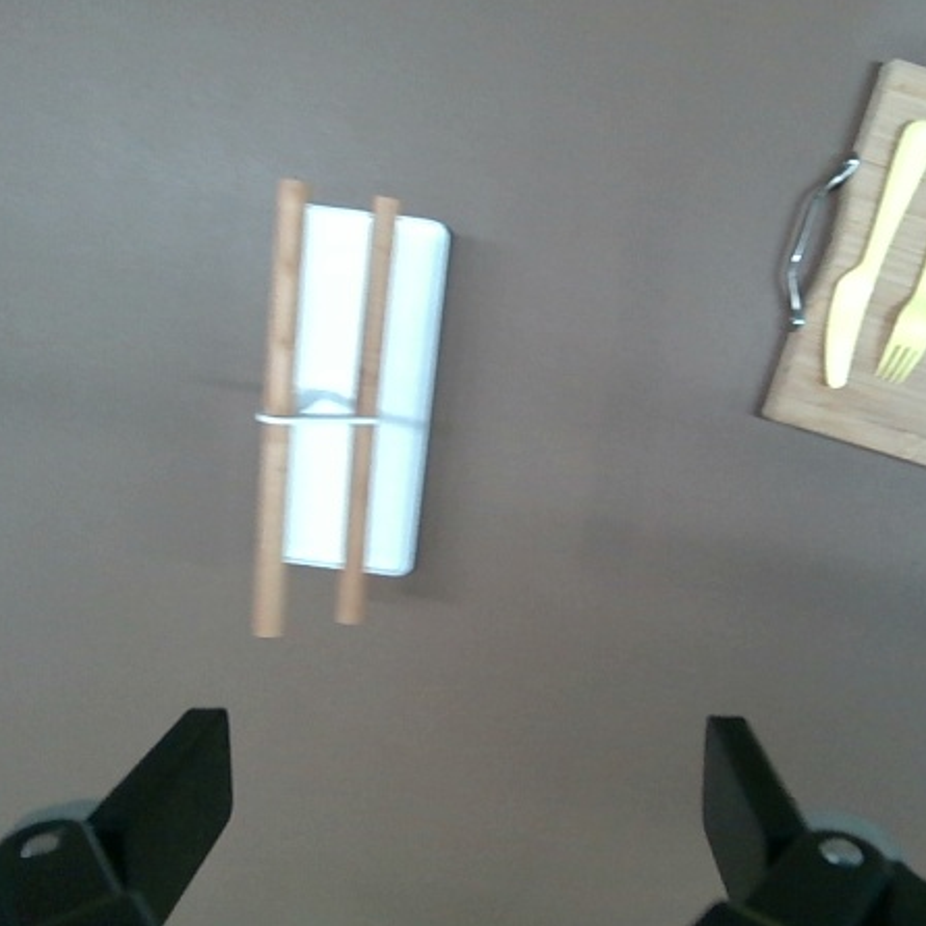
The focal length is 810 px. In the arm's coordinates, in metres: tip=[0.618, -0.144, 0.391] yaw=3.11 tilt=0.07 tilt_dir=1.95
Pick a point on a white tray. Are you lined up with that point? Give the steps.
White tray: pixel (345, 391)
Going straight down, the gripper lands at: (489, 464)
Gap right in the image: about -0.086 m
Gap up in the image: about 0.054 m
Image right, in the arm's axes = (cos(yaw), sin(yaw)) = (cos(3.11), sin(3.11)) = (-1.000, 0.032)
Image up, in the arm's axes = (-sin(yaw), cos(yaw)) = (-0.032, -1.000)
Move = gap right * image right + gap up * image up = -0.086 * (-1.000, 0.032) + 0.054 * (-0.032, -1.000) = (0.084, -0.057) m
New position = tip + move = (0.618, -0.144) + (0.084, -0.057) = (0.702, -0.201) m
Distance to move = sqrt(0.084^2 + (-0.057)^2) = 0.102 m
Lined up (within 0.02 m)? 0.102 >= 0.02, so no
